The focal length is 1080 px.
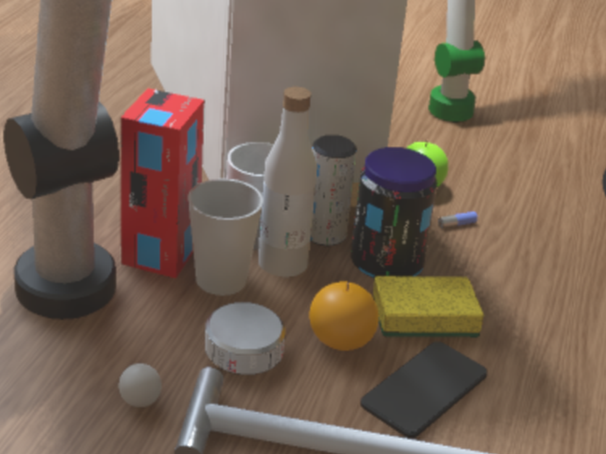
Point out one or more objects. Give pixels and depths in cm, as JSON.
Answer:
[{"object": "hammer", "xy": [336, 440], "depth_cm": 105.7}, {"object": "bottle", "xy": [288, 191], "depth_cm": 123.1}, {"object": "box", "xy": [159, 180], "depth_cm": 120.6}]

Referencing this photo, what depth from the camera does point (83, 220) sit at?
3.808ft

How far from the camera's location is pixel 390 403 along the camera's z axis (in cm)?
112.6

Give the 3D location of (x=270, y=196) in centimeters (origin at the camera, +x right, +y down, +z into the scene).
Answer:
(-3.7, -3.5, 124.5)

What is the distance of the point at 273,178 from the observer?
1229 mm

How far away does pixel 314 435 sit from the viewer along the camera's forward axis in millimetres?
1058

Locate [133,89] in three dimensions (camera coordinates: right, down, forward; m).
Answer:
(-0.265, -0.215, 1.667)

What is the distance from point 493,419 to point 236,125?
0.476 meters

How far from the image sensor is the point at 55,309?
1.182 meters

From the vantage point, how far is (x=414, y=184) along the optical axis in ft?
4.047

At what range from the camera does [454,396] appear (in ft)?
3.753

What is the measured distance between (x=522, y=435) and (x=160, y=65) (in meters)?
0.846

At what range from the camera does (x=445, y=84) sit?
5.391ft
